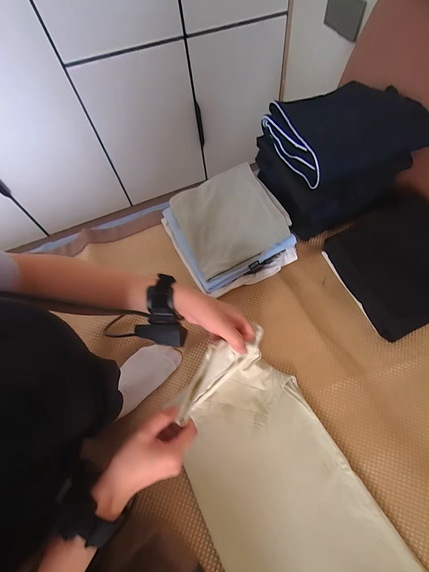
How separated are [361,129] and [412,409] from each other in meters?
0.563

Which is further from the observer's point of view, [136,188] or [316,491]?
[136,188]

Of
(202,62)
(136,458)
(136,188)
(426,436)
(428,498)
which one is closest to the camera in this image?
(136,458)

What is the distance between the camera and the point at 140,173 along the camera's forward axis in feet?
5.062

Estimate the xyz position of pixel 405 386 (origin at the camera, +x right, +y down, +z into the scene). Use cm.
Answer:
(36.2, 19.2, 42.3)

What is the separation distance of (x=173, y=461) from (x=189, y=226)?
1.637 feet

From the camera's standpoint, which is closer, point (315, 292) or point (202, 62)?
point (315, 292)

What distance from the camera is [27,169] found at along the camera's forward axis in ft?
4.970

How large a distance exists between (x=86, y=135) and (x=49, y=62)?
0.256 m

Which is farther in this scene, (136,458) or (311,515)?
(311,515)

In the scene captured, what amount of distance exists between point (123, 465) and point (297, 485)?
11.37 inches

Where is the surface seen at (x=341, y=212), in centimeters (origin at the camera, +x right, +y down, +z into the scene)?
(30.3, -16.4, 59.7)

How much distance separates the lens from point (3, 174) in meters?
1.525

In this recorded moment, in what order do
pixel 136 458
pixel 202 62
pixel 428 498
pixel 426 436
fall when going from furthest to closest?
pixel 202 62, pixel 426 436, pixel 428 498, pixel 136 458

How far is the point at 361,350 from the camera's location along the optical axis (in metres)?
0.471

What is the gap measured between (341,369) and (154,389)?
0.375 metres

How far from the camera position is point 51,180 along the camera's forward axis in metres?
1.552

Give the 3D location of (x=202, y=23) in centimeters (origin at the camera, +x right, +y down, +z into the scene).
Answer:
(-2.3, -80.5, 94.2)

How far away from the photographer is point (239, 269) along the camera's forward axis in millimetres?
552

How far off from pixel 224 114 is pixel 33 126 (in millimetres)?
860

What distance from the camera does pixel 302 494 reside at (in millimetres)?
361

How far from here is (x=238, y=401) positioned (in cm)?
44.7

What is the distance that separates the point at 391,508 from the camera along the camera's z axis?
0.329 metres
